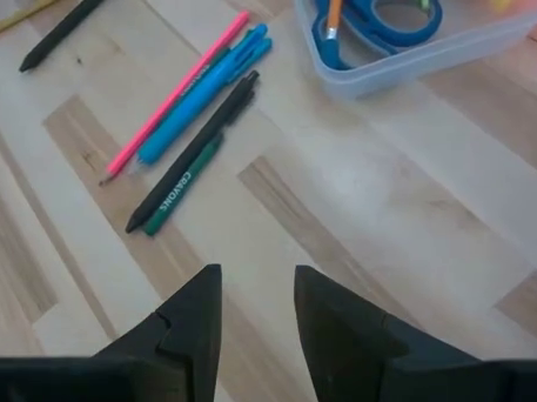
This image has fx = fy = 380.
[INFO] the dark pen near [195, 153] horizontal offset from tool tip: left 2.9 cm
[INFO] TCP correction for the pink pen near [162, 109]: left 5.5 cm / up 2.8 cm
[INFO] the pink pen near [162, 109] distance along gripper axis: 19.6 cm
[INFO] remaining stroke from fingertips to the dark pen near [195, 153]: 16.8 cm
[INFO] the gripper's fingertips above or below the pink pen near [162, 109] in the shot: below
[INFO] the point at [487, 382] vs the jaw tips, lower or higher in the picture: lower
